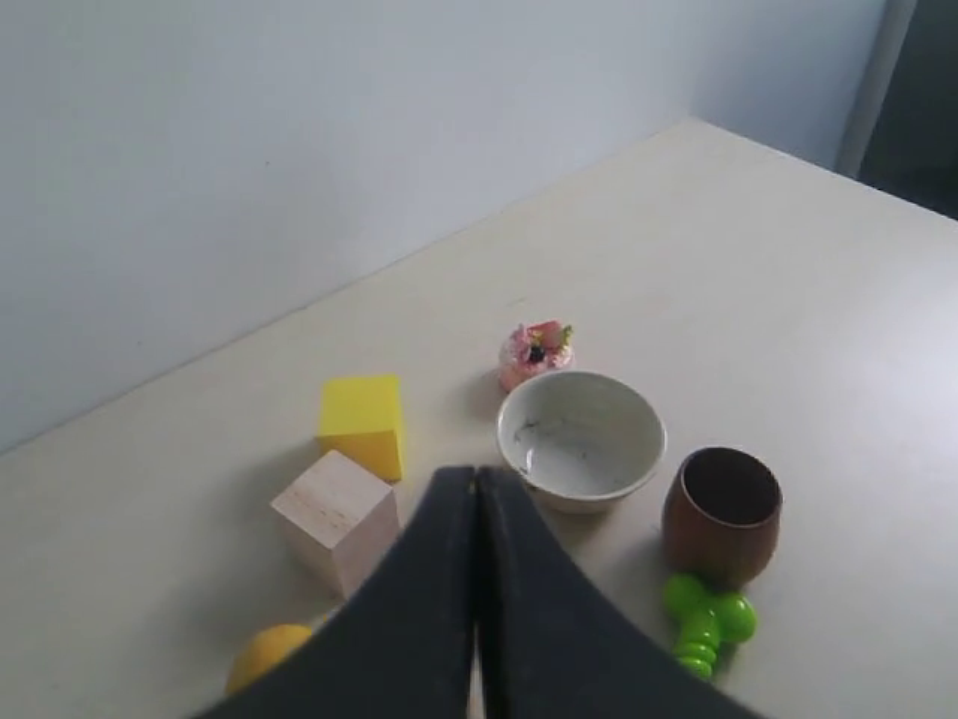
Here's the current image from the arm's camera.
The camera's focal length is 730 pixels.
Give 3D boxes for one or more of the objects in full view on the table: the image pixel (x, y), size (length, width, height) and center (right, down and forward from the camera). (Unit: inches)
- brown cup: [722, 508]; [2.9, 2.8, 3.1]; [6.4, 4.4, 20.3] in

